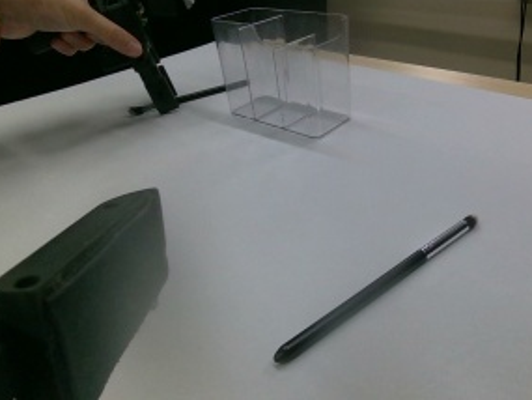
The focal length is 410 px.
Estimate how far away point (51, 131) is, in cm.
44.0
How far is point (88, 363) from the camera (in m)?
0.062
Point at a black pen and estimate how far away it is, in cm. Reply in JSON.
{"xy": [295, 346], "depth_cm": 19.2}
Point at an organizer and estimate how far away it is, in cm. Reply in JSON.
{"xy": [282, 47], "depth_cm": 35.0}
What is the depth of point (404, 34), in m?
1.639
